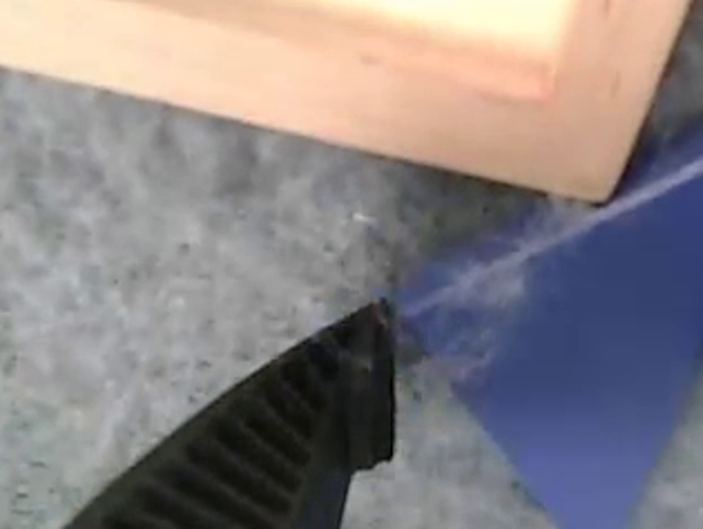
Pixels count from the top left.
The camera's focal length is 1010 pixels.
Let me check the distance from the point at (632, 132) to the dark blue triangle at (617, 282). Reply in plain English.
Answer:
distance from the point at (632, 132) to the dark blue triangle at (617, 282) is roughly 2.0 centimetres
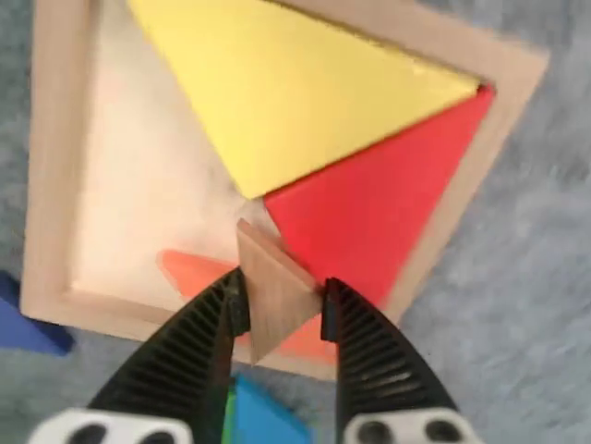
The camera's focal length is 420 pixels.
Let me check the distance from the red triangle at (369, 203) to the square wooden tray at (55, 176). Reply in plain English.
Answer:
distance from the red triangle at (369, 203) to the square wooden tray at (55, 176) is roughly 9.3 centimetres
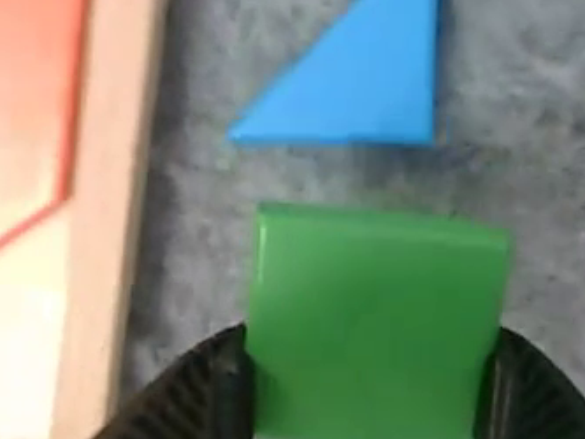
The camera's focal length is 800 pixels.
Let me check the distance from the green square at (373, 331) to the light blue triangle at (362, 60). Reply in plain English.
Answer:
distance from the green square at (373, 331) to the light blue triangle at (362, 60) is roughly 4.4 centimetres
